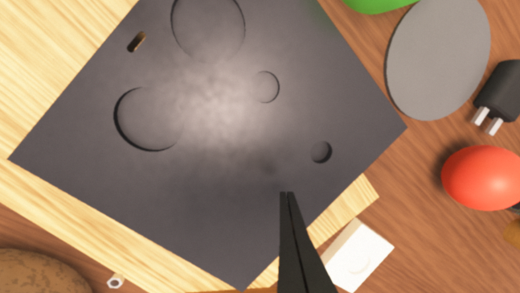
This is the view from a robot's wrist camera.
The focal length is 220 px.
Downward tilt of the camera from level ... 74 deg
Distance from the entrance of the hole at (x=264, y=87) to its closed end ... 6 millimeters
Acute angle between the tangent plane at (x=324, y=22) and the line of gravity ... 90 deg
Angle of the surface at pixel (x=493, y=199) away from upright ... 53 deg
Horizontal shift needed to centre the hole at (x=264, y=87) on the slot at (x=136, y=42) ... 80 millimeters
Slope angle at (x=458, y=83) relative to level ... 0 deg
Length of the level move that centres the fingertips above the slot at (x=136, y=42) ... 128 millimeters
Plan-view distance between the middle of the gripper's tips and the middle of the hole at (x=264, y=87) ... 71 millimeters
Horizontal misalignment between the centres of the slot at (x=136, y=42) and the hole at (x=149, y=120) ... 46 millimeters
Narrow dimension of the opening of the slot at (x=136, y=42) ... 4 millimeters
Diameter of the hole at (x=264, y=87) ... 21 millimeters
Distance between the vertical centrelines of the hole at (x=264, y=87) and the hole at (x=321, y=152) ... 66 millimeters
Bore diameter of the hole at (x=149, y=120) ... 41 millimeters
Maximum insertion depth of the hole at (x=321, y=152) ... 8 millimeters
